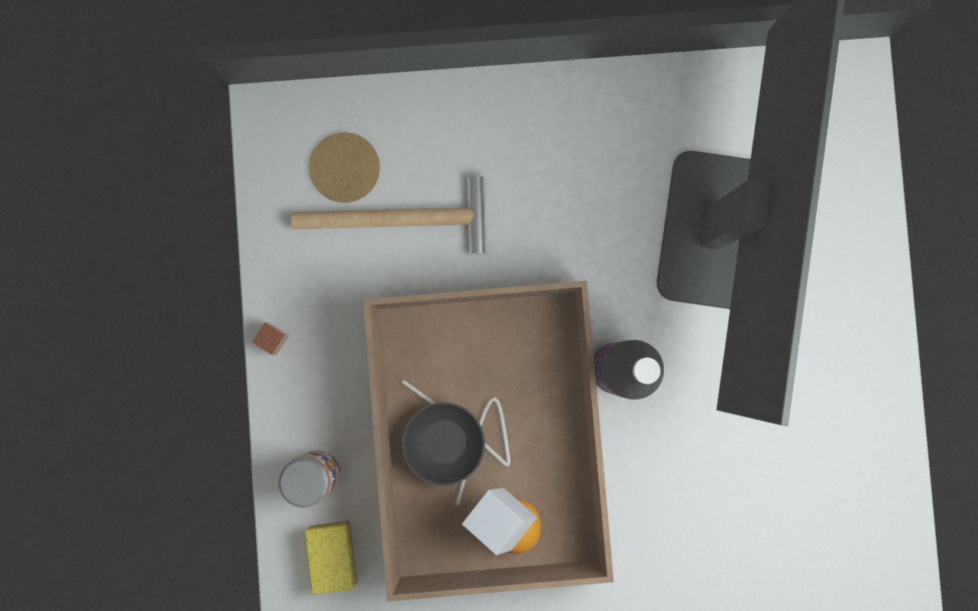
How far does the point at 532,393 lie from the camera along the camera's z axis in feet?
5.040

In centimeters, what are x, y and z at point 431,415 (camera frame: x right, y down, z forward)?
(-8.2, 15.6, 151.8)

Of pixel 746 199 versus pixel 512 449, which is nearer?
pixel 746 199

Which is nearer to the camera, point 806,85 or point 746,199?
point 806,85

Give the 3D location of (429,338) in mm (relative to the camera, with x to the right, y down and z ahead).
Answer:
(-85, 48, 1541)

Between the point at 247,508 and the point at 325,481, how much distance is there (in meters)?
0.877

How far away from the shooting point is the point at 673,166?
1.546 metres

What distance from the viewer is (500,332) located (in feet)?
5.055

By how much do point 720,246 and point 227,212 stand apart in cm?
116.0

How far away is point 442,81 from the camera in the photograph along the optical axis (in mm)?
1562

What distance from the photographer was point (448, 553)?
60.05 inches

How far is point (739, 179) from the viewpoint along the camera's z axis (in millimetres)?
1543

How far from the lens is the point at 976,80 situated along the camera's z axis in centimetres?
226.0

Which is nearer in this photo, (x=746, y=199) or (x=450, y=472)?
(x=746, y=199)

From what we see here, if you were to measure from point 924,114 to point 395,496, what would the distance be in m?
1.449

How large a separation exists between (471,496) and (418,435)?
0.116 metres

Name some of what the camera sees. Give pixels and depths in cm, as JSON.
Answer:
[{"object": "bowl", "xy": [443, 444], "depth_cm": 152.7}, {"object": "hammer", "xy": [411, 217], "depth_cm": 152.7}]

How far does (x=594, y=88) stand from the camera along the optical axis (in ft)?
5.120
